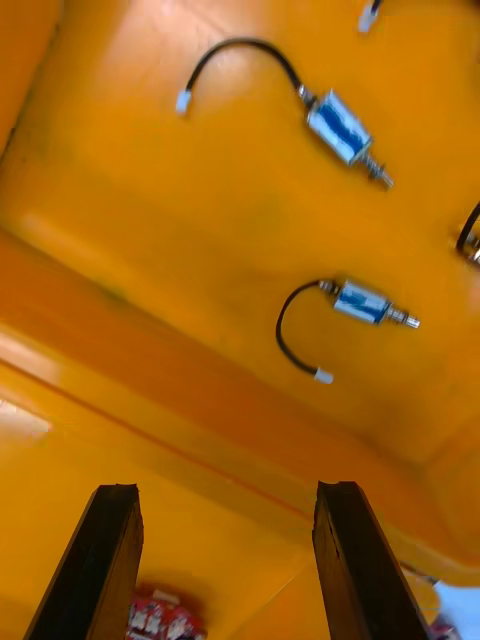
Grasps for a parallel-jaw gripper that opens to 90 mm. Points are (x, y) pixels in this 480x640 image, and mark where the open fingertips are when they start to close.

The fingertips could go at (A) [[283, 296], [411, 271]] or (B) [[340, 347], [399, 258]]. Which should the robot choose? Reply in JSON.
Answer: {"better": "B", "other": "slips"}

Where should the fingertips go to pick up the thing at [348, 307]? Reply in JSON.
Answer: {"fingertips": [[350, 332], [386, 273]]}

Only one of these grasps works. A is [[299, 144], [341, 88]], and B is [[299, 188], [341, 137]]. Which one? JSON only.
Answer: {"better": "A", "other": "finger_hits_object"}

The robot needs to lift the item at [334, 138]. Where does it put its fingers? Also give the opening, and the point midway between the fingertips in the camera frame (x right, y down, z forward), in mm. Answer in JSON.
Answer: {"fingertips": [[306, 163], [363, 97]], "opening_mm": 37, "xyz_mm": [48, -83, 181]}

